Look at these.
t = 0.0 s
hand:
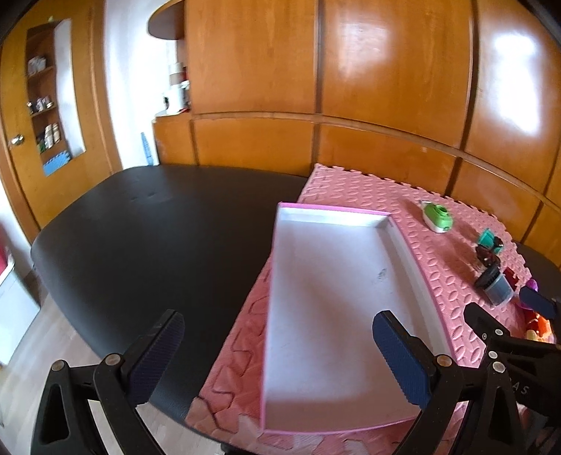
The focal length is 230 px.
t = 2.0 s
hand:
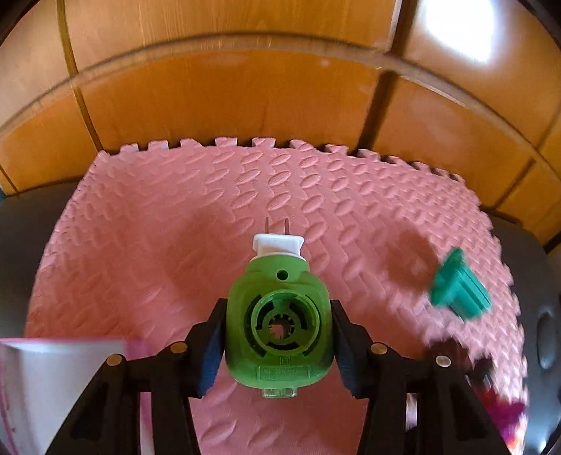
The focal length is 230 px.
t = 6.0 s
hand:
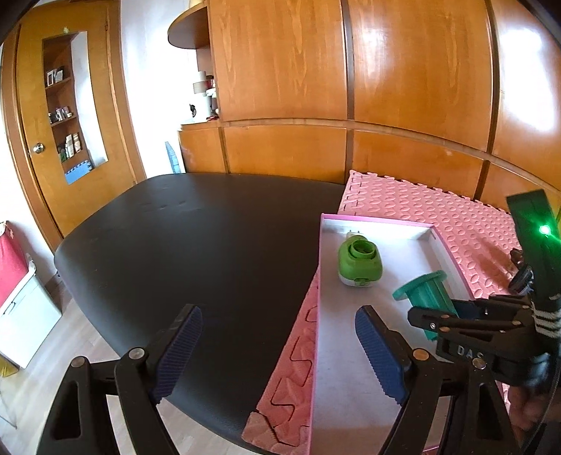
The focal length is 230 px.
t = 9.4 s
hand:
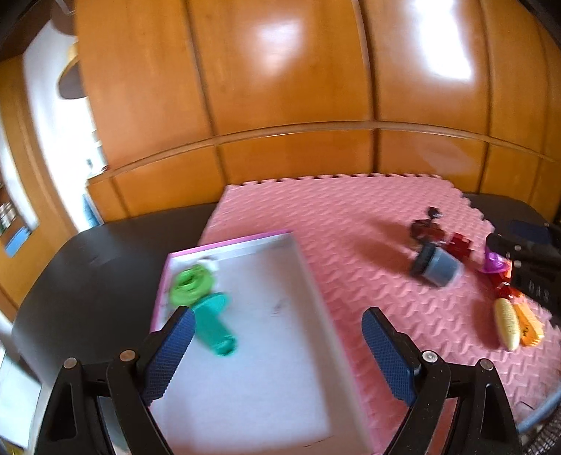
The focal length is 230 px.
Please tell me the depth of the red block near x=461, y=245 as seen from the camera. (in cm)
Approximately 26.9 centimetres.
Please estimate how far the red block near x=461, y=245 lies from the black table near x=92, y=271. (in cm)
Approximately 78.3 centimetres.
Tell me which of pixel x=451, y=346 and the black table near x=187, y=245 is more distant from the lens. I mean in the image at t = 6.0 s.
The black table near x=187, y=245.
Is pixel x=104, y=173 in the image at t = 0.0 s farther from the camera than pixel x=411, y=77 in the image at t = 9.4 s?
Yes.
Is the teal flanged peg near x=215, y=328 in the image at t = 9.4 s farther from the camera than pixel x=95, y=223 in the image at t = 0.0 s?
No.
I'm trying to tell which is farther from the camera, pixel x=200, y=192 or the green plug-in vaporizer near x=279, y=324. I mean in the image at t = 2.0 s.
Pixel x=200, y=192.
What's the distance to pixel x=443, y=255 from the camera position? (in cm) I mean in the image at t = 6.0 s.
Approximately 26.5 centimetres.
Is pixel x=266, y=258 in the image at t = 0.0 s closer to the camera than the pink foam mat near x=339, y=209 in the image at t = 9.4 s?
Yes.
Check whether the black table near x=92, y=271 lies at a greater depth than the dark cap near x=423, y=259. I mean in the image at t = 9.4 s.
Yes.
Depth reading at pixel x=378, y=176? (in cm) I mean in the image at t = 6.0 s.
Approximately 53.4 centimetres.
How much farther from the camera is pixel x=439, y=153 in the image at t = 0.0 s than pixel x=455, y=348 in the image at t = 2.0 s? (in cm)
31.9 centimetres.
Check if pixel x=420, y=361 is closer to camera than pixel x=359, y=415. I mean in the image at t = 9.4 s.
Yes.
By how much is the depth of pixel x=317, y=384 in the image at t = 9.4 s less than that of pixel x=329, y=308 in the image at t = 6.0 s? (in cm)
5.4 centimetres.
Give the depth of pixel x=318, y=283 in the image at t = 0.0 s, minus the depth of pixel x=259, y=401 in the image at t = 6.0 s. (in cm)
11.1 centimetres.
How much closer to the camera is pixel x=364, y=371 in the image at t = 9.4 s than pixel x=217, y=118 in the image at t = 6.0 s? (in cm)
50.2 centimetres.
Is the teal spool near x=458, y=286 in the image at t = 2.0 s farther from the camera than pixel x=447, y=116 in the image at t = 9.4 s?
No.
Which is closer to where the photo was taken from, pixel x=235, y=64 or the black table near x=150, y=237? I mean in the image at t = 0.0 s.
The black table near x=150, y=237.
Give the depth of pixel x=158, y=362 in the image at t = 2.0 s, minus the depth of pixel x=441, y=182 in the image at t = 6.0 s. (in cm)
-42.3 centimetres.
